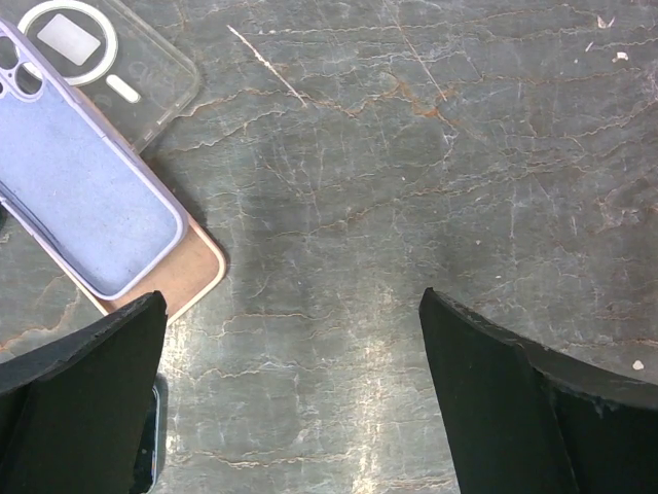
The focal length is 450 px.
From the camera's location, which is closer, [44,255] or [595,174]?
[44,255]

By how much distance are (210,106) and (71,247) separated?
11.8cm

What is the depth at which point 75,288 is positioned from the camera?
0.26 m

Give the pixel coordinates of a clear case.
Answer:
(113, 57)

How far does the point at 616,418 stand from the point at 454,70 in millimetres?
268

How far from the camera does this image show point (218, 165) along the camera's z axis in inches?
10.61

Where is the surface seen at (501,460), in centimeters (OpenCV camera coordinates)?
(3.6, 4.5, 9.5)

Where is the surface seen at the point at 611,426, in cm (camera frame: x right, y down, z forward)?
(3.8, 2.5, 6.3)

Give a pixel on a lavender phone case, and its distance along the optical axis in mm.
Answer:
(52,170), 236 mm

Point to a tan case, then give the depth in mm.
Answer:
[189,272], 264 mm

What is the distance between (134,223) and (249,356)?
4.14 inches

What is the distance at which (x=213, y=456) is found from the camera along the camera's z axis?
27.0 centimetres

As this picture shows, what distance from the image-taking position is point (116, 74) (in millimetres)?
253

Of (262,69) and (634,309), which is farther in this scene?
(634,309)

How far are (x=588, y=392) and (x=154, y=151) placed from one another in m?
0.26

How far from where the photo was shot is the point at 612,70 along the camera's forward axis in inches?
11.91

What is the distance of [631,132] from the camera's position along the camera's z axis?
0.30 meters

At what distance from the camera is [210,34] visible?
0.881 ft

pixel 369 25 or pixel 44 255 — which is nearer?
pixel 44 255

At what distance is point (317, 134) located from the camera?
277mm
